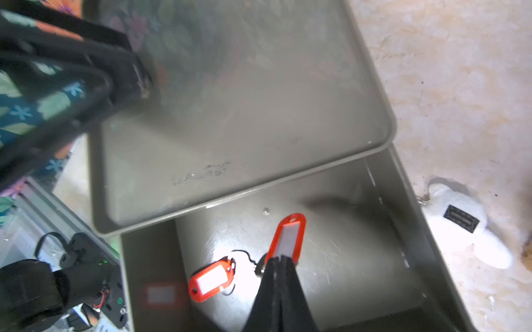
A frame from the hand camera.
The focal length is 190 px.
nearest to cam (the white plush toy near (x=455, y=215)|the red key tag near (x=211, y=280)): The red key tag
the red key tag near (x=211, y=280) max extent: 49 mm
